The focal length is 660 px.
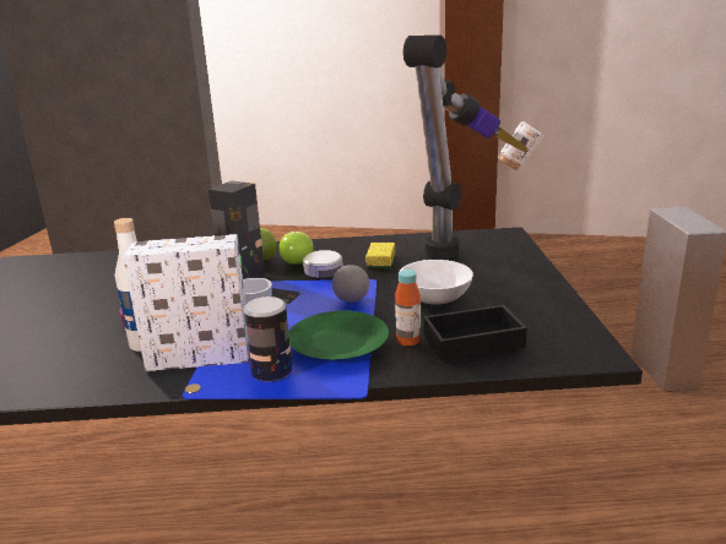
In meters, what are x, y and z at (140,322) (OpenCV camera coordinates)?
(-0.355, 0.081, 1.056)

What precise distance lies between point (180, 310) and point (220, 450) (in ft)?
3.246

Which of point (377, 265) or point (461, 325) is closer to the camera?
point (461, 325)

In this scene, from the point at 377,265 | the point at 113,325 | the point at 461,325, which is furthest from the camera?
the point at 377,265

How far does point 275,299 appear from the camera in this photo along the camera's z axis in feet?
3.412

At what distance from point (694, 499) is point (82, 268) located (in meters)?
1.594

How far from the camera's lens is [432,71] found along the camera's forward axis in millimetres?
1287

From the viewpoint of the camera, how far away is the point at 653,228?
2.101m

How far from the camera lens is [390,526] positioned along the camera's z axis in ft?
5.340

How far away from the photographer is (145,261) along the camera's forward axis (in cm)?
101.7

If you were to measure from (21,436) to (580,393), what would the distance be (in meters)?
1.741

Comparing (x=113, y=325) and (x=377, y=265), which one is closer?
(x=113, y=325)

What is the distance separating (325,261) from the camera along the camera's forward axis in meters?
1.415

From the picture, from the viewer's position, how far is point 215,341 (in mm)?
1082

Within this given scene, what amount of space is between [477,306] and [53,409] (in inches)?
29.55

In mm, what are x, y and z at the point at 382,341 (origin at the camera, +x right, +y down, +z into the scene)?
(32, 117, 1119)

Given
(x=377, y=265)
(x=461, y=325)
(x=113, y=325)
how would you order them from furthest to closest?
(x=377, y=265)
(x=113, y=325)
(x=461, y=325)

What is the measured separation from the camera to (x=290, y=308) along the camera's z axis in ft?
4.225

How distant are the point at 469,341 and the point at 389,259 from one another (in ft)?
1.308

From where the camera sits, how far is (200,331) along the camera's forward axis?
1072mm

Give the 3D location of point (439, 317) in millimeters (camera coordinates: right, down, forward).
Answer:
(134, 80, 1160)

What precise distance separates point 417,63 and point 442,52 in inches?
2.03
